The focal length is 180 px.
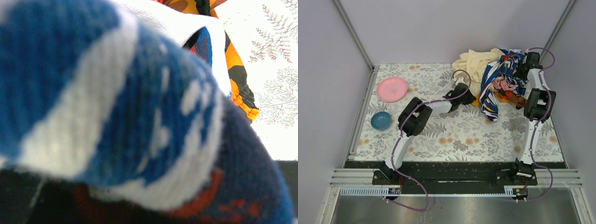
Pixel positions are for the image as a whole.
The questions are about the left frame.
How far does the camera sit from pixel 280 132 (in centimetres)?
18.5

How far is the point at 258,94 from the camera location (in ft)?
0.603

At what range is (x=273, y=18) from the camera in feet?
0.571

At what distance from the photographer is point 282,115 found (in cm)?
18.4

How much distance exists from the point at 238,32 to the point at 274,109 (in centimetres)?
8.4

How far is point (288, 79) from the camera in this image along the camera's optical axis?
0.179 meters

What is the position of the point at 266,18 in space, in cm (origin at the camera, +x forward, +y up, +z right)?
(17.5, 9.2, 11.2)

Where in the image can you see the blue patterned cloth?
(117, 93)

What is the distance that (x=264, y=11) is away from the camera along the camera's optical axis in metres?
0.174

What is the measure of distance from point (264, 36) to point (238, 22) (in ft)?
0.094

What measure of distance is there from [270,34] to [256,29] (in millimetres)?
15

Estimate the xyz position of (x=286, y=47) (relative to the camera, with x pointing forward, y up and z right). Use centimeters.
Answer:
(17.6, 6.5, 13.3)

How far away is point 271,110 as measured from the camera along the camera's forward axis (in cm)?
18.4

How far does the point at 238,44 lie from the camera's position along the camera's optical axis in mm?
180

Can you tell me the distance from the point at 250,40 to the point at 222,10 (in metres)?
0.040
